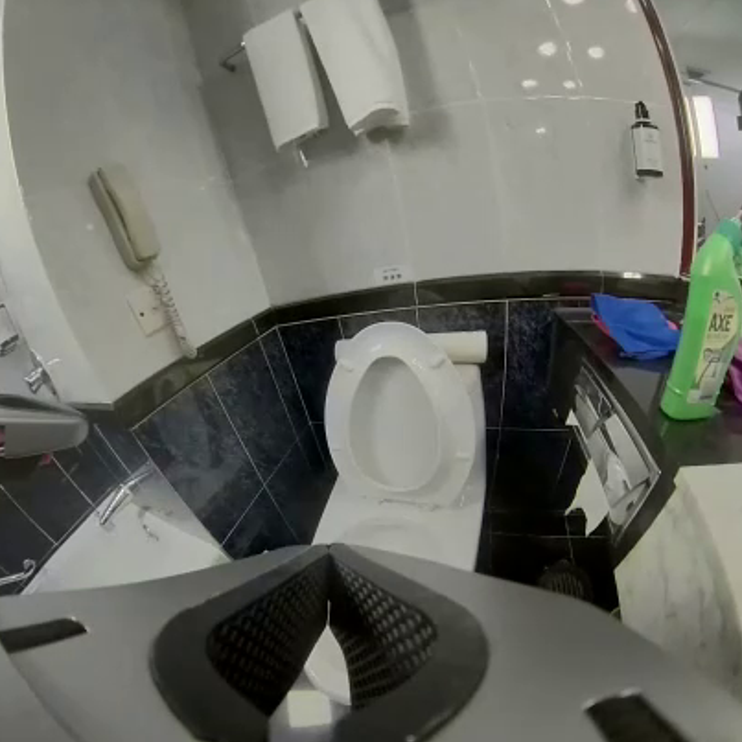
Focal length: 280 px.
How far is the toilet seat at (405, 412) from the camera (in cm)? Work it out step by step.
Physical span ~ 33.5 cm
Edges: (326, 401), (473, 423)
Span in pixels = sqrt((473 - 326)**2 + (423 - 401)**2) = 149 px
Distance = focal length * physical span / span in pixels = 280 * 33.5 / 149 = 63.0 cm
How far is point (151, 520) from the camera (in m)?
0.86
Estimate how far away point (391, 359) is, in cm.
57.7
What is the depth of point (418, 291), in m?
0.69
